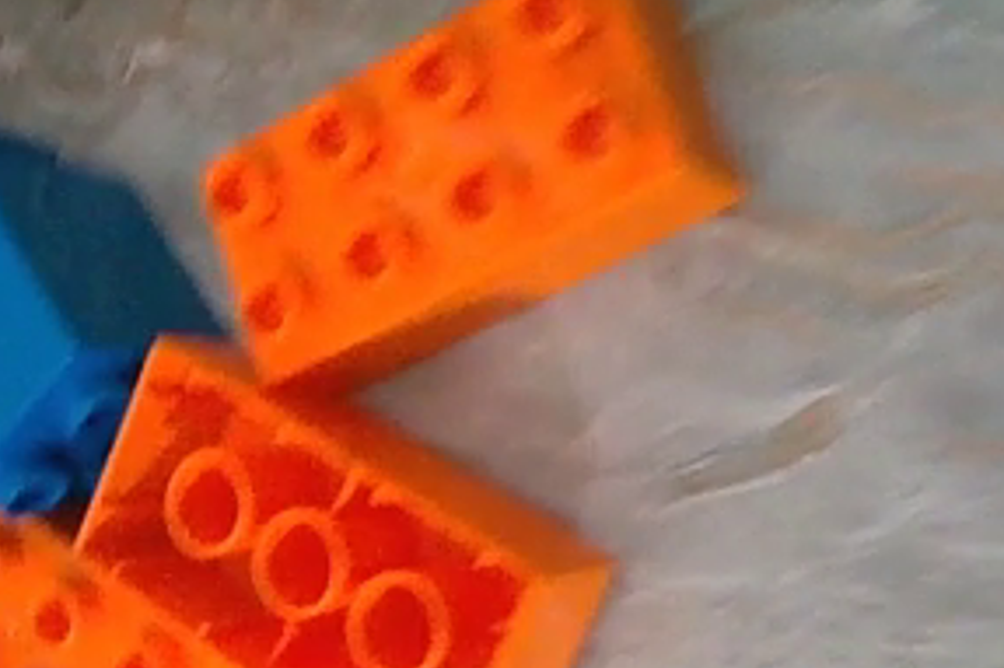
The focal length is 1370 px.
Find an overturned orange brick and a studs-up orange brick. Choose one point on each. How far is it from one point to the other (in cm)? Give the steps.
Overturned orange brick: pixel (337, 620), depth ≈ 16.9 cm
Studs-up orange brick: pixel (460, 166), depth ≈ 16.2 cm
Difference across the image ≈ 5.8 cm
Depth difference = 16.9 - 16.2 = 0.7 cm
Distance = sqrt(difference across the image^2 + depth difference^2) = sqrt(5.8^2 + 0.7^2) = 5.8 cm
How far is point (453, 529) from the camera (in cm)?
15.6
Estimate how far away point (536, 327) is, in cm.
17.9
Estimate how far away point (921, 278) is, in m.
0.160
